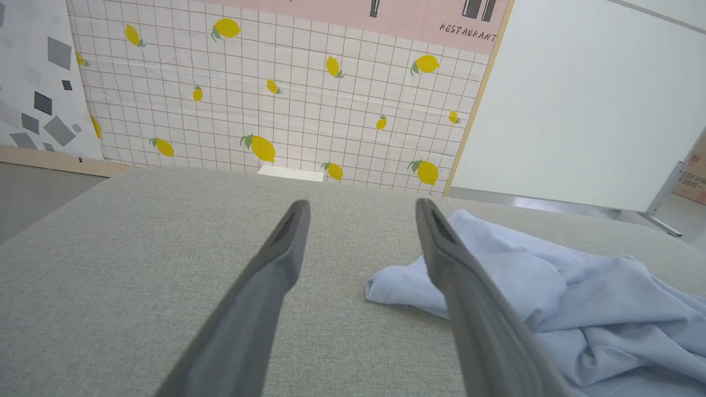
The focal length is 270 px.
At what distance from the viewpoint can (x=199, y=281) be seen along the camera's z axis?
0.240 m

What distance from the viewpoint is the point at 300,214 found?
9.7 cm

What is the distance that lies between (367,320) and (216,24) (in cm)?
88.7

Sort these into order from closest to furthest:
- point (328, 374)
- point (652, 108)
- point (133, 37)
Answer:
point (328, 374) → point (133, 37) → point (652, 108)

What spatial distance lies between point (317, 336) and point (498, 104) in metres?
1.112

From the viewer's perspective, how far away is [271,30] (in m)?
0.753

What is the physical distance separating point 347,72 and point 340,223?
629mm

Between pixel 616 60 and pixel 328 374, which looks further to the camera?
pixel 616 60

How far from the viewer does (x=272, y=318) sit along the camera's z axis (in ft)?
0.240

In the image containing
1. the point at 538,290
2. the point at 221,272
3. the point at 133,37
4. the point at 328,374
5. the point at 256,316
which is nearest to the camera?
the point at 256,316

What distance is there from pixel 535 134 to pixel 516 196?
300 millimetres

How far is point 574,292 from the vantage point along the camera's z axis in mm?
237

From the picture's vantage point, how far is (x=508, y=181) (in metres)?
1.204

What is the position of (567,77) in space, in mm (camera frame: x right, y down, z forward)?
(808, -456, 978)

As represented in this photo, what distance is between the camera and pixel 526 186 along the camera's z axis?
1.217 meters

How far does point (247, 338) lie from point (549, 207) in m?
1.541

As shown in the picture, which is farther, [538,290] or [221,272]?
[221,272]

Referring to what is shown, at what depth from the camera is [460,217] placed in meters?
0.337

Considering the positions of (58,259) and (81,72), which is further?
(81,72)

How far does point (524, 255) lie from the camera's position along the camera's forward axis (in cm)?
26.2

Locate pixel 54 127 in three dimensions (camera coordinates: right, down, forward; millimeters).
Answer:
(-1048, -247, 881)

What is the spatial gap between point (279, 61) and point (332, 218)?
0.655m

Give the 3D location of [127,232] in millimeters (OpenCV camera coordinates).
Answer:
(-243, 36, 283)
